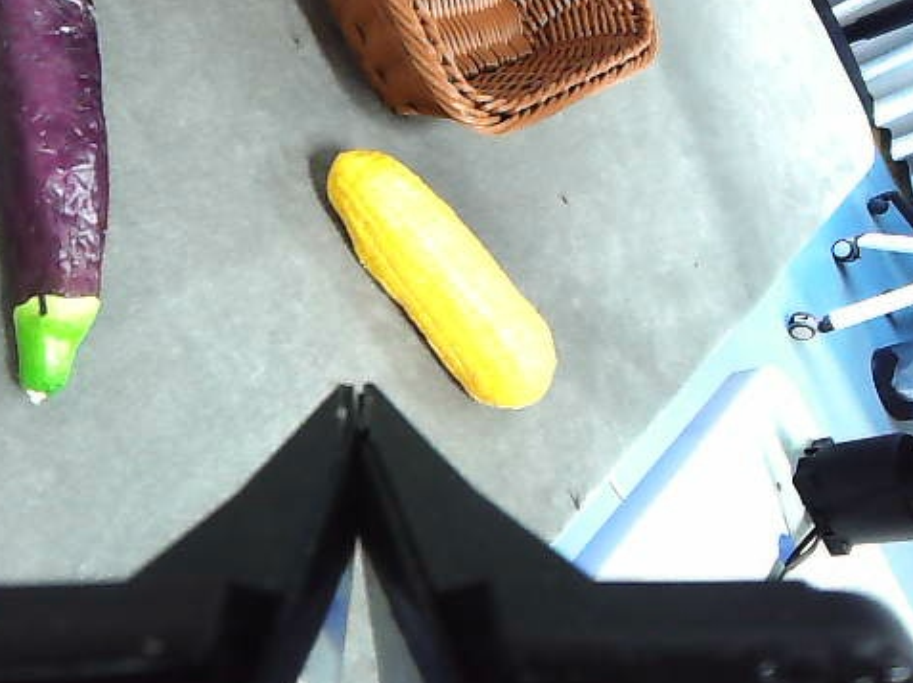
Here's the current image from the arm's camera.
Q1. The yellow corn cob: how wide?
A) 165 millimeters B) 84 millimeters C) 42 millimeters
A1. C

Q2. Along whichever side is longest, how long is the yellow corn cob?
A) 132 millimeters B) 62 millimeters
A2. A

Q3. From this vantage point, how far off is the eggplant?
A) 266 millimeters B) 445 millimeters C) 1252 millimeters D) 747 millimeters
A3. A

